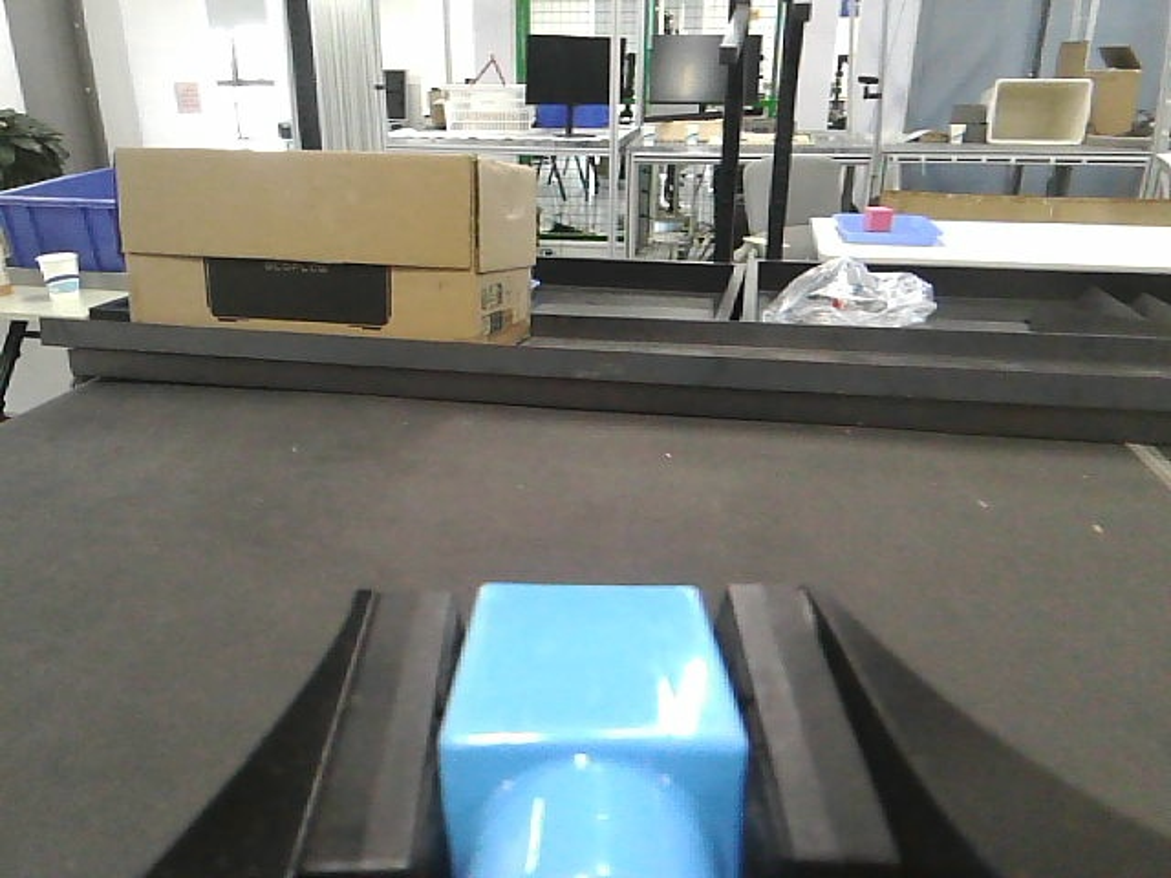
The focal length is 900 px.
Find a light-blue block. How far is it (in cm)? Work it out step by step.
Position in the image: (595, 703)
Opposite edges: (440, 730), (745, 730)
Apparent size = 745 - 440 = 305 px
True size ~ 2.9 cm
Distance from the camera = focal length * true size / apparent size = 900 * 2.9 / 305 = 8.6 cm
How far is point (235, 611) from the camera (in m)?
0.681
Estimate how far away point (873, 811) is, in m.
0.080
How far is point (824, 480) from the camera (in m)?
0.877
